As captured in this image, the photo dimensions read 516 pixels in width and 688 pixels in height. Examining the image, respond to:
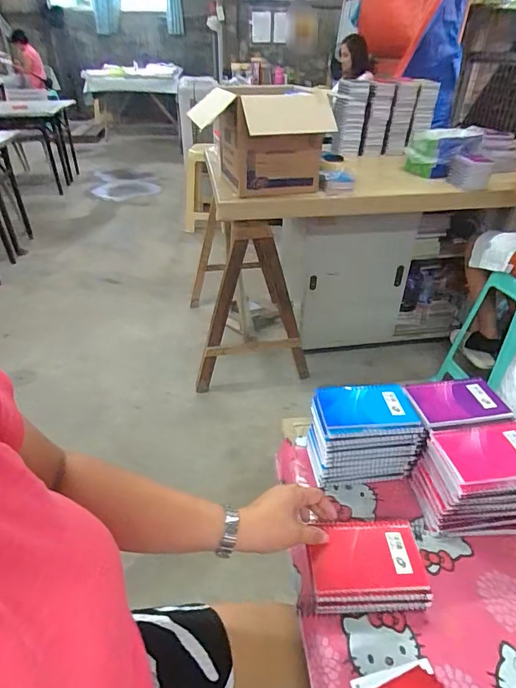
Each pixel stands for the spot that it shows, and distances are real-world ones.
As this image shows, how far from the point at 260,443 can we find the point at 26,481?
1.36 m

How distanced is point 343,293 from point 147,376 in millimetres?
950

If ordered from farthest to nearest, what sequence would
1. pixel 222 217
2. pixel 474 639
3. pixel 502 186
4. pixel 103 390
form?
1. pixel 103 390
2. pixel 502 186
3. pixel 222 217
4. pixel 474 639

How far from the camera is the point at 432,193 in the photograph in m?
1.41

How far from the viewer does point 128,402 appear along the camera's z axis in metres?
1.75

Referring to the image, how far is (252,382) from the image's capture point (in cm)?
186.1

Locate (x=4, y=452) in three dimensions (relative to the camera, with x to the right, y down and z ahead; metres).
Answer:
(-0.167, 0.071, 0.278)

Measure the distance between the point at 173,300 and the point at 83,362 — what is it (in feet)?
2.16

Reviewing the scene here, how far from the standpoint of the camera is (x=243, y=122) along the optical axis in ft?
3.94

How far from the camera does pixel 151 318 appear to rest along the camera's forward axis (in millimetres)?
2297

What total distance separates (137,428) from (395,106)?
64.97 inches

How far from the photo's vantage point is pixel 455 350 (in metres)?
1.88

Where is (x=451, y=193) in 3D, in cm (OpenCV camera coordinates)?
(64.7, -50.3, 141.2)

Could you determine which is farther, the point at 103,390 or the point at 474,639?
the point at 103,390

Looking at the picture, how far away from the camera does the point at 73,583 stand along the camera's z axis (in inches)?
10.47

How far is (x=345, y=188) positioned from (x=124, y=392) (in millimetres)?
1198

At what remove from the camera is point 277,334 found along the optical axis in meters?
2.21

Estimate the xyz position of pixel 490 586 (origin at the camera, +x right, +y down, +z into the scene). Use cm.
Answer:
(28.8, 30.0, 52.3)

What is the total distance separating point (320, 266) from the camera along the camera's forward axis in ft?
5.86

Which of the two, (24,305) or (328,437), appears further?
(24,305)

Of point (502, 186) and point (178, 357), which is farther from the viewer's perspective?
point (178, 357)

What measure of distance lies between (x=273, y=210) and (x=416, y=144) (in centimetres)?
65.0

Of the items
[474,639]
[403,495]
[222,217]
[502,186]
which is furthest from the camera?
[502,186]
